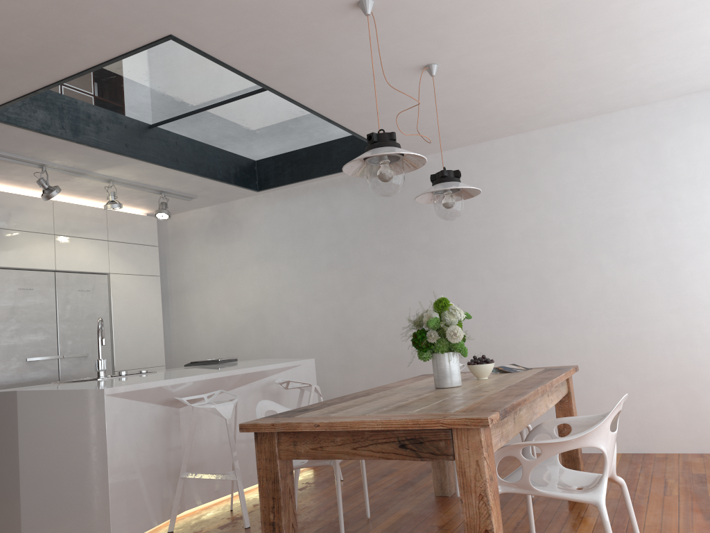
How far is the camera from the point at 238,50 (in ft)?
10.2

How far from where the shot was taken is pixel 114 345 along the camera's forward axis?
570 centimetres

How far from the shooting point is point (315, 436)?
7.30 feet

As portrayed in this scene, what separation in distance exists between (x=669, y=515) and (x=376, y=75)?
2787 mm

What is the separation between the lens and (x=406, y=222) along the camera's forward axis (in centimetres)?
535

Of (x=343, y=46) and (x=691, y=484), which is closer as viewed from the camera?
(x=343, y=46)

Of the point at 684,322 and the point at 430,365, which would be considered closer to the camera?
the point at 684,322

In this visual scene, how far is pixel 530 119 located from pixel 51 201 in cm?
404

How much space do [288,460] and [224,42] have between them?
1995 mm

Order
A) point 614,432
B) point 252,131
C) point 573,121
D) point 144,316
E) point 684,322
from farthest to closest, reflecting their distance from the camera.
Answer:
point 144,316, point 252,131, point 573,121, point 684,322, point 614,432

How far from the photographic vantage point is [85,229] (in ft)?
18.4

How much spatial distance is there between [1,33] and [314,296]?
3493mm

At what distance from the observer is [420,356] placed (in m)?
2.97

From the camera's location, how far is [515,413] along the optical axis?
2377mm

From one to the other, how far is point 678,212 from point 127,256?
4.80m

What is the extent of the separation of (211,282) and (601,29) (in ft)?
14.4

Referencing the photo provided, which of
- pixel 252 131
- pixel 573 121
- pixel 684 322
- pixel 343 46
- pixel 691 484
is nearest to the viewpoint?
pixel 343 46

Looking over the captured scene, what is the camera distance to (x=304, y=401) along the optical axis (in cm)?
493

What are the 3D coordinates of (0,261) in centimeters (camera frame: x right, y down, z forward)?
(-279, -4, 485)

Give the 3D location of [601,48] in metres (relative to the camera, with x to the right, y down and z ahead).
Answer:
(1.40, -1.24, 3.49)

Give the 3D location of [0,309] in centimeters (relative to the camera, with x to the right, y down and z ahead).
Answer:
(-277, 33, 480)

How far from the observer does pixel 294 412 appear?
2.52 meters
